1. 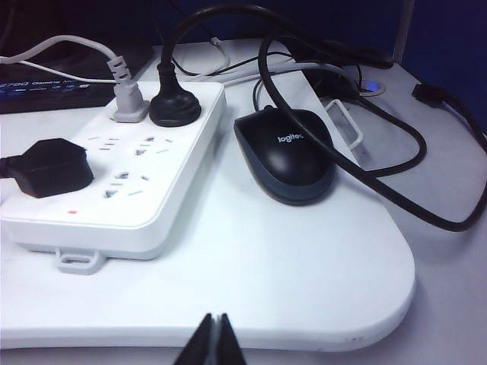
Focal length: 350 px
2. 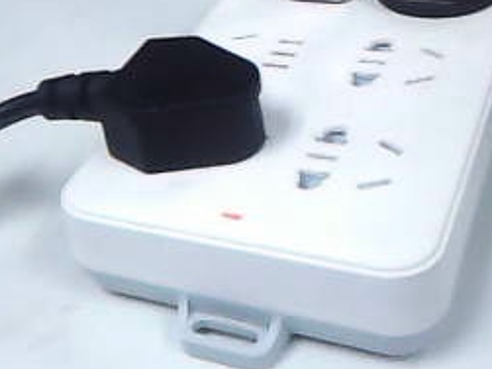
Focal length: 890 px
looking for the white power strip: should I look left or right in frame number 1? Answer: Left
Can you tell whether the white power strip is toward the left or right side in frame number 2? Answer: Right
